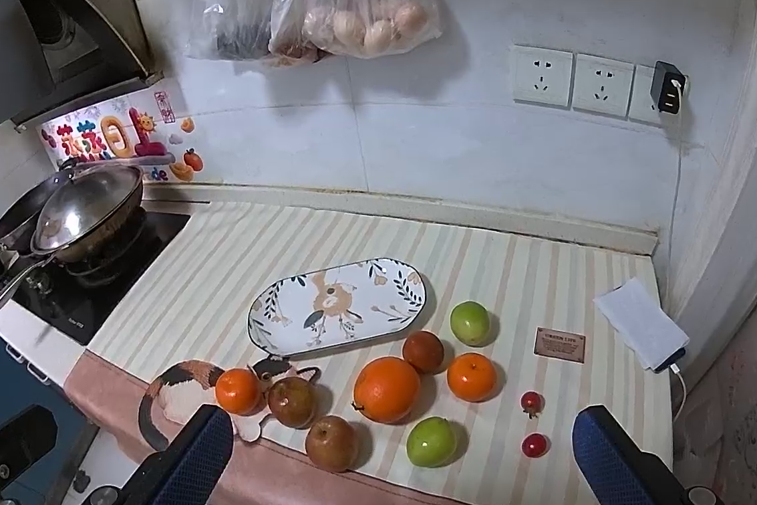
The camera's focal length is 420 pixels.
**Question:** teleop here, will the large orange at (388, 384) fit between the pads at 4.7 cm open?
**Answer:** No.

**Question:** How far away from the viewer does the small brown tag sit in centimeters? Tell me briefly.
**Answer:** It's about 56.9 cm away.

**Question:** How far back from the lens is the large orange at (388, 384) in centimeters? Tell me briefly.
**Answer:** Depth: 47.9 cm.

